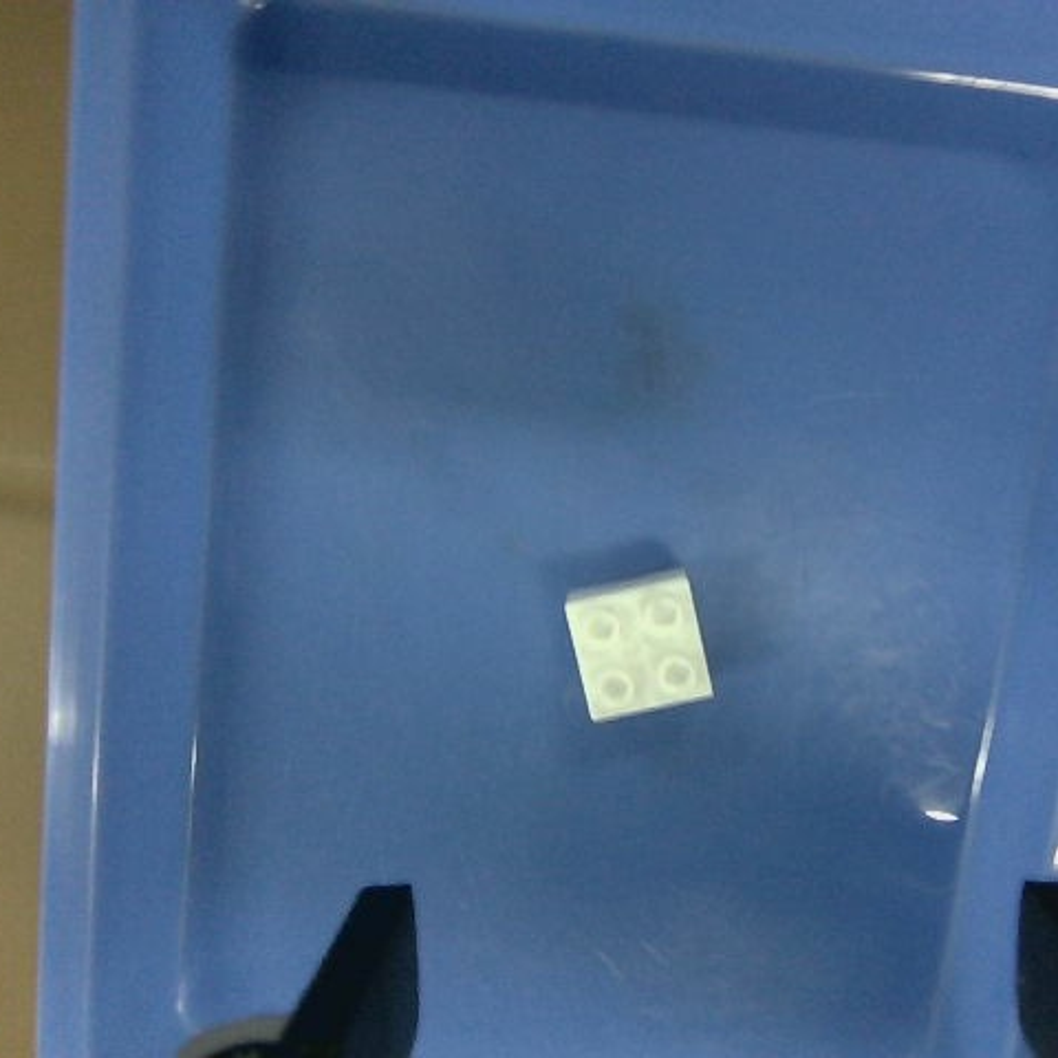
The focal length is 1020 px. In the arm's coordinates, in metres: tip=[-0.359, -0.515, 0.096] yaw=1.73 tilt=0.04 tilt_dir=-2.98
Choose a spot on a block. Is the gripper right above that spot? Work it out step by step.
Block: pixel (633, 629)
Going straight down, the gripper lands at: (692, 710)
Offset right in the picture ≈ -0.015 m
Offset up in the picture ≈ 0.027 m
Picture right, in the arm's axes = (cos(yaw), sin(yaw)) = (cos(1.73), sin(1.73)) = (-0.159, 0.987)
Picture up, in the arm's axes = (-sin(yaw), cos(yaw)) = (-0.987, -0.159)
Move = offset right × picture right + offset up × picture up = -0.015 × (-0.159, 0.987) + 0.027 × (-0.987, -0.159) = (-0.024, -0.019) m
Target = tip + move = (-0.359, -0.515) + (-0.024, -0.019) = (-0.383, -0.534) m
Distance to move = √((-0.024)² + (-0.019)²) = 0.031 m
Lined up (within 0.02 m)? 0.031 ≥ 0.02, so no
